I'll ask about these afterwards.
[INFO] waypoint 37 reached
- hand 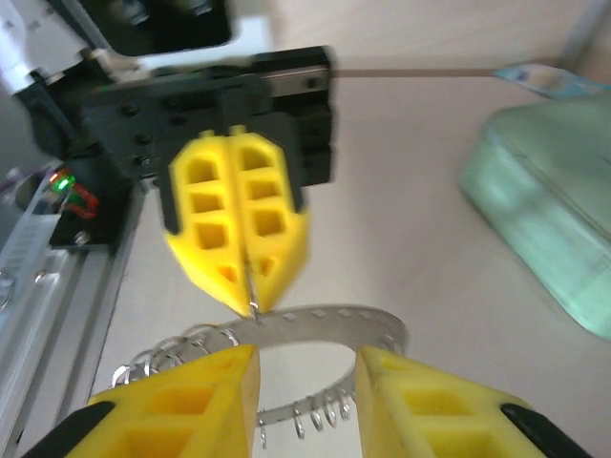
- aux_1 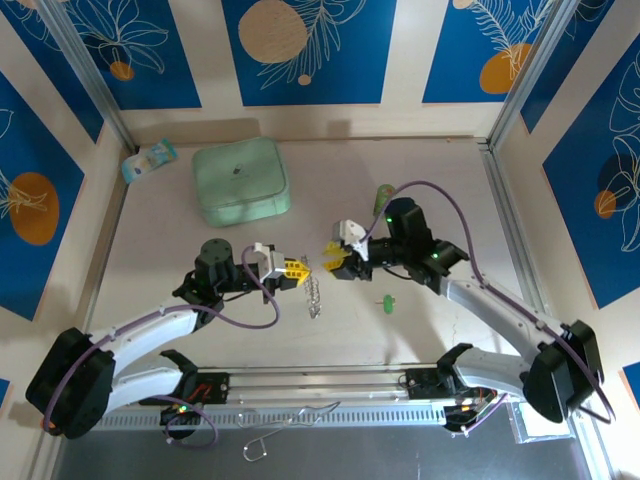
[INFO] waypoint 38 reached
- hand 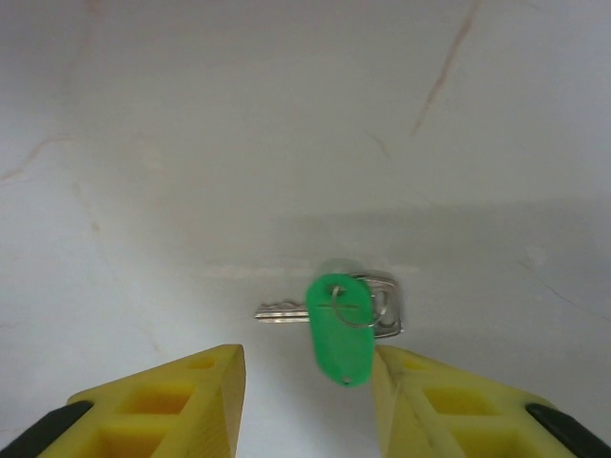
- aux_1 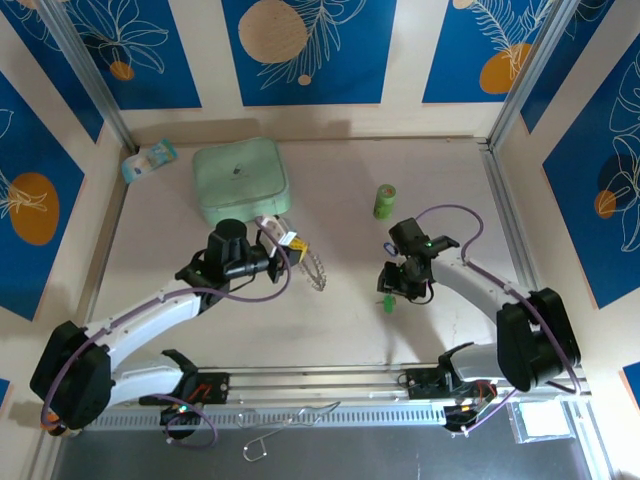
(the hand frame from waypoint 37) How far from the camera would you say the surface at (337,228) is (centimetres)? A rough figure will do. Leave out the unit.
42

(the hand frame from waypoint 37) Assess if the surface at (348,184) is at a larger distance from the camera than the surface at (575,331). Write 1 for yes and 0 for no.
1

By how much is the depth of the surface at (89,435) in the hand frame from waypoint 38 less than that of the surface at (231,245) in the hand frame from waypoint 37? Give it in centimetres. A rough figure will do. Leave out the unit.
7

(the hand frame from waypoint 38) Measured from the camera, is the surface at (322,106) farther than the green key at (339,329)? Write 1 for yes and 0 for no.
0

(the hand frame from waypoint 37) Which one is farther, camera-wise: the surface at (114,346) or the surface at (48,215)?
surface at (48,215)

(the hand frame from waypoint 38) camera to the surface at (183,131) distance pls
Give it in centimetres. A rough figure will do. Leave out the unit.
12

